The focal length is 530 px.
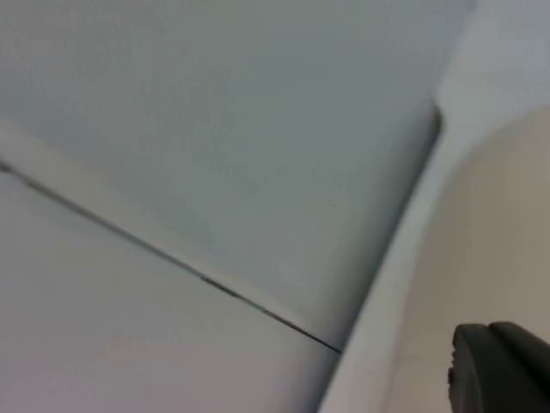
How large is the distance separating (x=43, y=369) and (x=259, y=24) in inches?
9.56

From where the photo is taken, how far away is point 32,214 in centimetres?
25.3

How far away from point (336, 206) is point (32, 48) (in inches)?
11.63

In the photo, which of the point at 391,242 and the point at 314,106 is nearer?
the point at 314,106

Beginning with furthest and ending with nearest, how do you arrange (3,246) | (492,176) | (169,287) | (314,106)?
(492,176)
(314,106)
(169,287)
(3,246)

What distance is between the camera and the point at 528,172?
470 mm

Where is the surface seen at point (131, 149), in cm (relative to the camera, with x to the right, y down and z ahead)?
(-8.0, -3.6, 28.8)

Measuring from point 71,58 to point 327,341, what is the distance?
0.359 meters

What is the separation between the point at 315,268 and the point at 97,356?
21.6cm

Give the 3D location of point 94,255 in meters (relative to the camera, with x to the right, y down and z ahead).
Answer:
(-0.100, 0.021, 0.286)

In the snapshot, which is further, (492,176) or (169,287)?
(492,176)

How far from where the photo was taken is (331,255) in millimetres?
486

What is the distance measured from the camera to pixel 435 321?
44.9cm

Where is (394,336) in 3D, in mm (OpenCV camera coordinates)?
(100, 105, 459)

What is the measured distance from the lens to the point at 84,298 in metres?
0.290

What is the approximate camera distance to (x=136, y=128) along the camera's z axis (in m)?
0.288

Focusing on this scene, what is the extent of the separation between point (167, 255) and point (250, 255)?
0.273 feet

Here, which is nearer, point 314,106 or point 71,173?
point 71,173

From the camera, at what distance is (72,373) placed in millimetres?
301

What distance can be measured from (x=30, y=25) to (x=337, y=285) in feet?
1.167

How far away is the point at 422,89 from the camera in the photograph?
1.790 feet

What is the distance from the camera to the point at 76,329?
29.3 cm

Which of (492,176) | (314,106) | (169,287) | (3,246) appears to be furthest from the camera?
(492,176)
